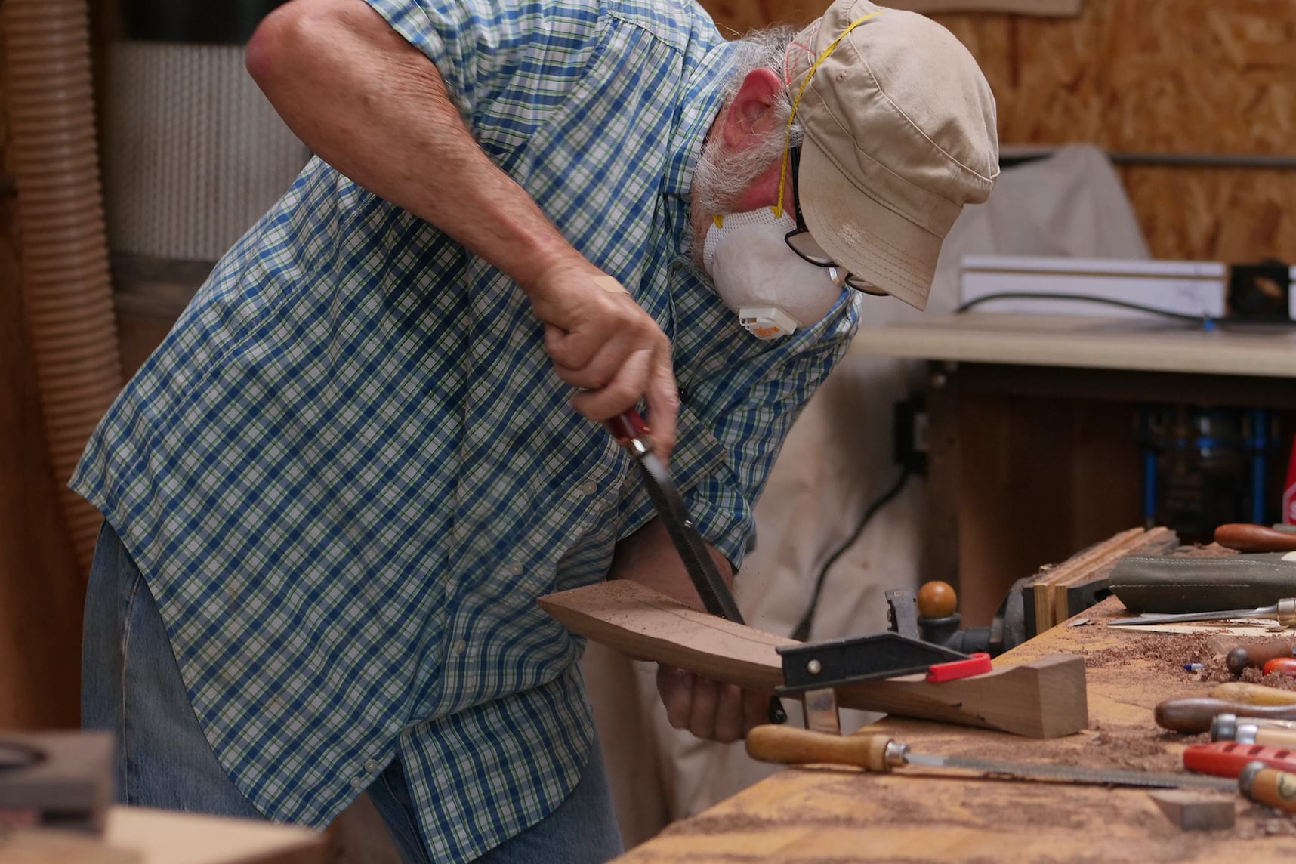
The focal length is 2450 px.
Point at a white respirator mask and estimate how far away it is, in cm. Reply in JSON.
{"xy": [767, 273], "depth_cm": 180.9}
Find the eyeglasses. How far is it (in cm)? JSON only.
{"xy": [810, 242], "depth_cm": 180.6}
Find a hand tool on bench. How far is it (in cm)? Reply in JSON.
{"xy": [900, 758], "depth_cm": 152.9}
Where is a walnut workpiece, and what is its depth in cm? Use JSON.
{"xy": [760, 664], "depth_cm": 162.4}
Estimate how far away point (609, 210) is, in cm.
179.1
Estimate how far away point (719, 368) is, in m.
1.945
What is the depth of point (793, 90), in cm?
176.8
